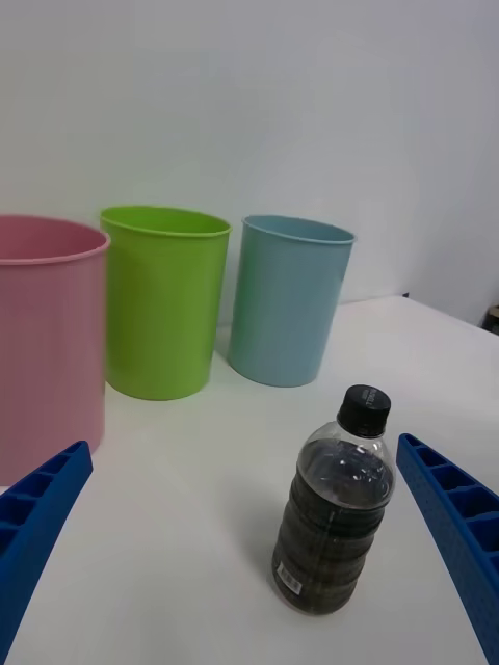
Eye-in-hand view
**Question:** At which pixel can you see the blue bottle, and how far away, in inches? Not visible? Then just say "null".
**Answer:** null

